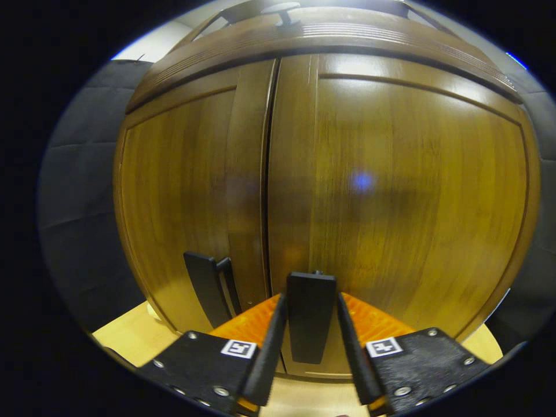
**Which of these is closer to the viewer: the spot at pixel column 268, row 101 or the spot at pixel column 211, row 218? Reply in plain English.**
Looks like the spot at pixel column 268, row 101.

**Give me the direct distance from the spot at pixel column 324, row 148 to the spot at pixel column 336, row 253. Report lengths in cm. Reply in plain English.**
They're about 8.6 centimeters apart.

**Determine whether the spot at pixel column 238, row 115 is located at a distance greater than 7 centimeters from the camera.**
yes

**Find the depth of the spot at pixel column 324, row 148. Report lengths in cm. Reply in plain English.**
Maybe 11.6 centimeters.

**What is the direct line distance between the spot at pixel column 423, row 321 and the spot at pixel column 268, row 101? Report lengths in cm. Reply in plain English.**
27.6 centimeters or so.

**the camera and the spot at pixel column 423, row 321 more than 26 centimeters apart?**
no

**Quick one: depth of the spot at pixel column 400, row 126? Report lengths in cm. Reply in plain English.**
9.5 centimeters or so.

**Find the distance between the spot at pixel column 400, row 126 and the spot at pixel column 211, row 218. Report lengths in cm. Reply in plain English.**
My estimate is 17.3 centimeters.

